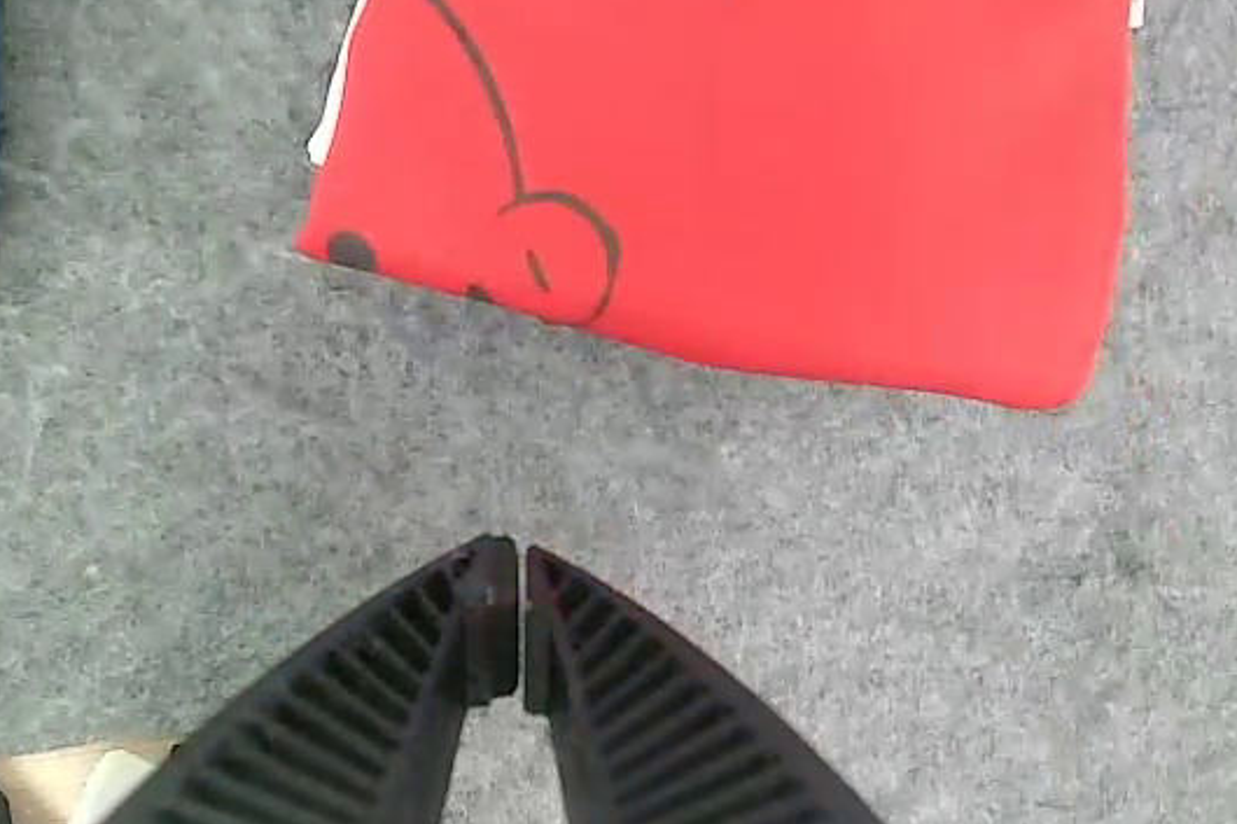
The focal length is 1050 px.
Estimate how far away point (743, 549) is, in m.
0.284
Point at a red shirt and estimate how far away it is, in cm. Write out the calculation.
Pixel: (759, 94)
Opposite edges: (351, 21), (1126, 126)
Size in the image = sqrt((1126 - 351)^2 + (126 - 21)^2) = 782 px
True size: about 14.0 cm
Depth = focal length * true size / size in the image = 1050 * 14.0 / 782 = 18.8 cm
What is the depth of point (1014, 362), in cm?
19.4
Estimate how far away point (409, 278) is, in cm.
18.9
